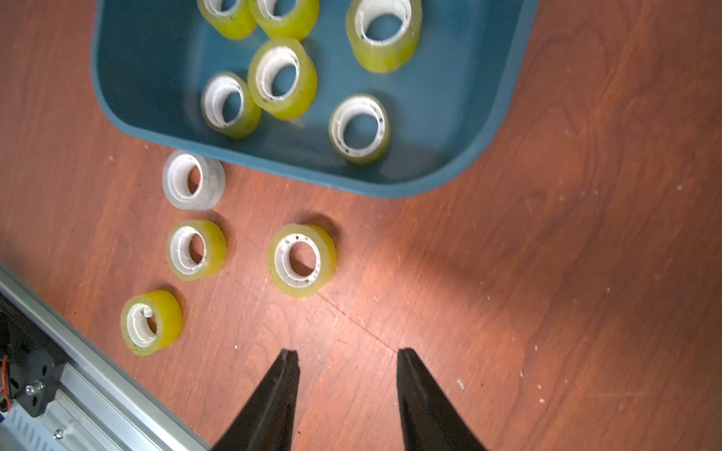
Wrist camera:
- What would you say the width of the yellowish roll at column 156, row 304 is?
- Around 5.2 centimeters, I'd say.
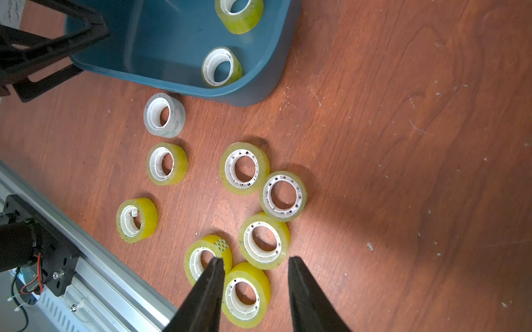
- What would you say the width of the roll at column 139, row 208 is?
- Around 5.1 centimeters, I'd say.
